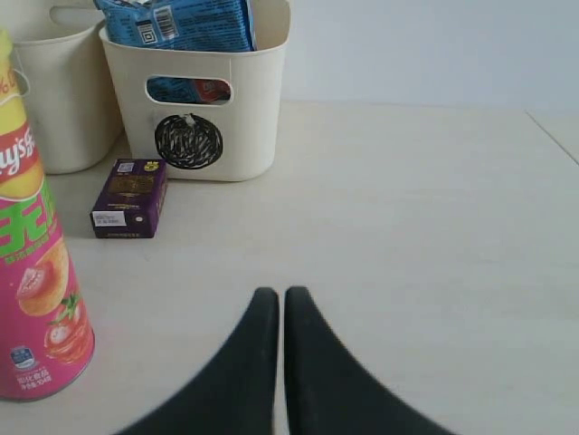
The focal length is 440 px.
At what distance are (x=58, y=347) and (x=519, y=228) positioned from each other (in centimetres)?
39.6

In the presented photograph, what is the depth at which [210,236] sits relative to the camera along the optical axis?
40.3 cm

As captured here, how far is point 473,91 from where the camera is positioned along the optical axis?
64.5cm

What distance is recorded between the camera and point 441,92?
0.647 m

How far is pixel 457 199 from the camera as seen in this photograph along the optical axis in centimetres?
46.4

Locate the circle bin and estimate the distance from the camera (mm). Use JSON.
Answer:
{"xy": [258, 109], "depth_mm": 428}

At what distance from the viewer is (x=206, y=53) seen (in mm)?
382

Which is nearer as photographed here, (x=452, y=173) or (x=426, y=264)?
(x=426, y=264)

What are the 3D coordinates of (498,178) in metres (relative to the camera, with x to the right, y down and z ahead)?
(0.235, -0.022, 0.500)

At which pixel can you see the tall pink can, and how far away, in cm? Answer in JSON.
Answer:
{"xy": [32, 263], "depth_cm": 22.5}

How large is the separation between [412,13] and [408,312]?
0.415 metres

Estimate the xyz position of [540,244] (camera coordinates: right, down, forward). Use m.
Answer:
(0.231, 0.042, 0.411)

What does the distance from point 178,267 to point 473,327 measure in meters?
0.233

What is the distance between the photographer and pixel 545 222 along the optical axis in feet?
1.437

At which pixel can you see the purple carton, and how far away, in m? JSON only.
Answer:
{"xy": [131, 198], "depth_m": 0.397}

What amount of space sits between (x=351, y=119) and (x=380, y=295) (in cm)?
32.1

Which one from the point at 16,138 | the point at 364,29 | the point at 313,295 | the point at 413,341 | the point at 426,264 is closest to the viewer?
the point at 16,138

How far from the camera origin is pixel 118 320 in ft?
1.066

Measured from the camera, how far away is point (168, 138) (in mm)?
438

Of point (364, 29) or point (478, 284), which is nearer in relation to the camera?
point (478, 284)
